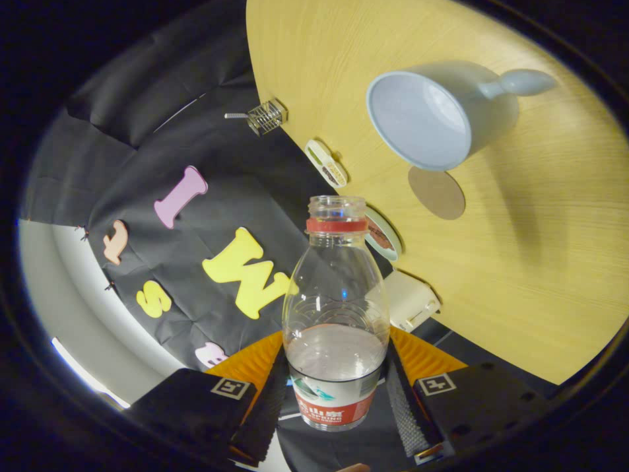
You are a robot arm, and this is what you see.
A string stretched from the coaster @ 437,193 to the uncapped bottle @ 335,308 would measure 27.0 cm.
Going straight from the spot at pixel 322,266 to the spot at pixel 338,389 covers 8.1 cm.
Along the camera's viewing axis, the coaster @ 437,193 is 27.3 cm out.
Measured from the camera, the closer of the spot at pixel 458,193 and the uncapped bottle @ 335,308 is the uncapped bottle @ 335,308.
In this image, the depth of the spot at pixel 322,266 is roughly 10.3 cm.
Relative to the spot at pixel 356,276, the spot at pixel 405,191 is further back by 25.7 cm.
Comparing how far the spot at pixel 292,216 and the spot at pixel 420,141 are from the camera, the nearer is the spot at pixel 420,141.
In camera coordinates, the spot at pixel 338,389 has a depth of 8.9 cm.
